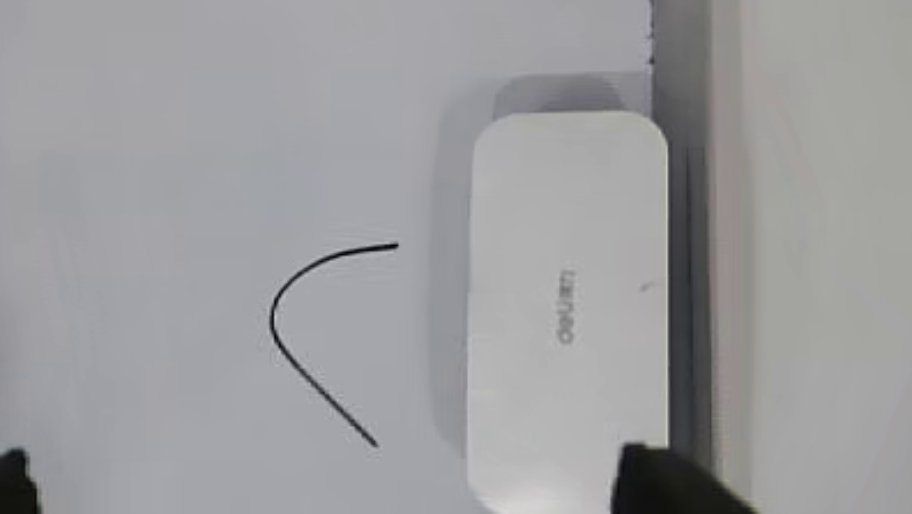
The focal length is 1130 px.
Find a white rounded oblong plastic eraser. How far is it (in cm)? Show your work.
Location: (567, 266)
Opposite edges: (468, 318), (666, 318)
Size in the image = 666 - 468 = 198 px
Real size ~ 6.1 cm
Depth = focal length * real size / size in the image = 1130 * 6.1 / 198 = 34.8 cm
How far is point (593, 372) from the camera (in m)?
0.351
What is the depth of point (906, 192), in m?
0.369
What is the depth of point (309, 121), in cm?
41.4
